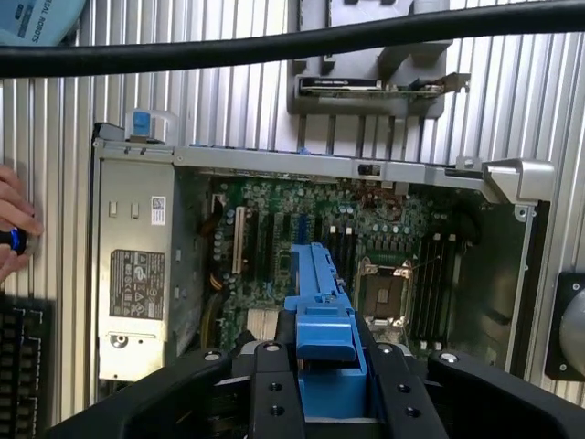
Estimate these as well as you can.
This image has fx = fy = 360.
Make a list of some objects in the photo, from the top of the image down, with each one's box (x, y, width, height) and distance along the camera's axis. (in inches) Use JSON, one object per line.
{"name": "green motherboard", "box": [202, 177, 282, 172], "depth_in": 18.9}
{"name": "black RAM module", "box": [264, 213, 11, 70], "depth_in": 18.8}
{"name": "black RAM module", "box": [334, 227, 12, 48], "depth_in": 18.7}
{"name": "black RAM module", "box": [326, 227, 13, 40], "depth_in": 18.8}
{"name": "black RAM module", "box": [345, 230, 12, 61], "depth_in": 19.0}

